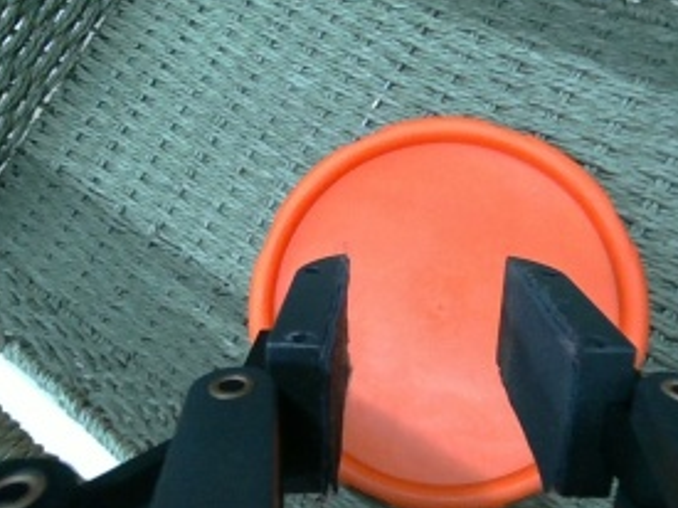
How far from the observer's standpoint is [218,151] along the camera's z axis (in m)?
0.283

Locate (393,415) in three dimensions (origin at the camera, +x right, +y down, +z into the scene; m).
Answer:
(0.021, 0.062, 0.205)

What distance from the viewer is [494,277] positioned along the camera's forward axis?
0.675 feet

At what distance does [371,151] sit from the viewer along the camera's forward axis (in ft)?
0.748

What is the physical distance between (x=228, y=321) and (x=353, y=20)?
163mm

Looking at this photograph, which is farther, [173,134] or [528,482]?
[173,134]

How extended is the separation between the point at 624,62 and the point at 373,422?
18.3 centimetres

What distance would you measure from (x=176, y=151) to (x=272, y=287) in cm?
11.1

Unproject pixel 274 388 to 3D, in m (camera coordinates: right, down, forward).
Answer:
(-0.008, 0.017, 0.069)

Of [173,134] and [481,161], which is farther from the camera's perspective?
[173,134]

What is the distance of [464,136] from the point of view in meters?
0.219

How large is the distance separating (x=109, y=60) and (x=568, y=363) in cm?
32.9

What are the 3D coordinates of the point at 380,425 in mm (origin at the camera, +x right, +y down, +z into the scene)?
(16, 66, 205)

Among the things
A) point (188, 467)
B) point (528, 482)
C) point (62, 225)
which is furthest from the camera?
point (62, 225)

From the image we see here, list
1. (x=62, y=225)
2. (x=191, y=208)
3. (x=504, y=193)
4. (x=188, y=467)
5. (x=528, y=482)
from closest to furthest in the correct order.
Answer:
(x=188, y=467) → (x=528, y=482) → (x=504, y=193) → (x=191, y=208) → (x=62, y=225)

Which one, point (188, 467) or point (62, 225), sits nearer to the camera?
point (188, 467)

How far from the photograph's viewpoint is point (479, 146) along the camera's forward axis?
8.58 inches

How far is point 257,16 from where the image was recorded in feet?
0.970

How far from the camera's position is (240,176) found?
275mm

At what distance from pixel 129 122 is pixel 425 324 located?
207 mm

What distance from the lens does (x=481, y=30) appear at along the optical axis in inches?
9.74

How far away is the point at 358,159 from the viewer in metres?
0.229

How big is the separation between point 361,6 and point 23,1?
176 millimetres
